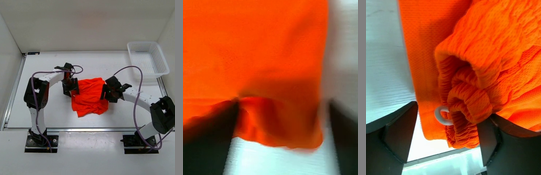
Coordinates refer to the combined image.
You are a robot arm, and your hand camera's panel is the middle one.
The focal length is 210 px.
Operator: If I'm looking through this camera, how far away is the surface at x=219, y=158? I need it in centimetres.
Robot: 9.6 cm
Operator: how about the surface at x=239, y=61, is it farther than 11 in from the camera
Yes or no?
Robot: no
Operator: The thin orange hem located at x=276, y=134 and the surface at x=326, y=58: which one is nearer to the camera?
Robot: the surface at x=326, y=58
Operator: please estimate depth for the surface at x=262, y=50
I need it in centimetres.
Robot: 16.9 cm
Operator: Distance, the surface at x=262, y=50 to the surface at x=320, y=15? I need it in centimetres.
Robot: 5.4 cm
